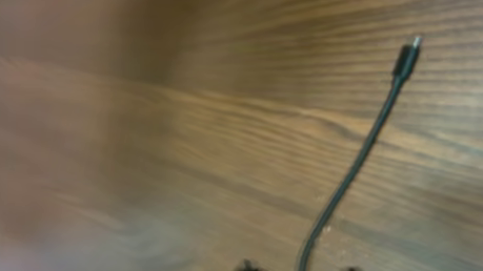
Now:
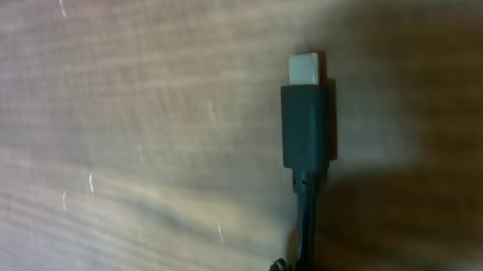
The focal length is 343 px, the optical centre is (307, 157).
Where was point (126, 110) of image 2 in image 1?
[338, 79]
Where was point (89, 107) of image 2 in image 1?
[319, 77]
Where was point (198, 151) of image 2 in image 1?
[369, 98]
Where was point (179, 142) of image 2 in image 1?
[360, 94]
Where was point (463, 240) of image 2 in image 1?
[482, 137]
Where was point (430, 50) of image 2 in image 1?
[476, 61]
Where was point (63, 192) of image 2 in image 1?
[288, 118]
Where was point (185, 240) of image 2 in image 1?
[350, 141]
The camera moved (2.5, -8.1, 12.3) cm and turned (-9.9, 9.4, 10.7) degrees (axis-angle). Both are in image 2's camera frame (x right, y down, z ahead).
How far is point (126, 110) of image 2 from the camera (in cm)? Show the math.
Match in image 1: (338, 79)
Lens distortion: small
Without the rotation = (338, 79) rotated by (9.9, -9.4, -10.7) degrees = (260, 14)
Disparity in x = 260 - 126 = 134 px
Pixels from centre = 260 - 307 = -47 px
Depth = (focal length × move right - pixels from centre × move ahead) / disparity = (343 × 2.5 - (-47) × 12.3) / 134 = (857.5 - (-578.1)) / 134 = 1435.6 / 134 = 10.7 cm
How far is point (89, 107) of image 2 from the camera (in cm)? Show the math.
Match in image 1: (319, 77)
Lens distortion: small
Without the rotation = (319, 77) rotated by (9.9, -9.4, -10.7) degrees = (240, 15)
Disparity in x = 240 - 89 = 151 px
Pixels from centre = 240 - 307 = -67 px
Depth = (focal length × move right - pixels from centre × move ahead) / disparity = (343 × 2.5 - (-67) × 12.3) / 151 = (857.5 - (-824.1)) / 151 = 1681.6 / 151 = 11.1 cm
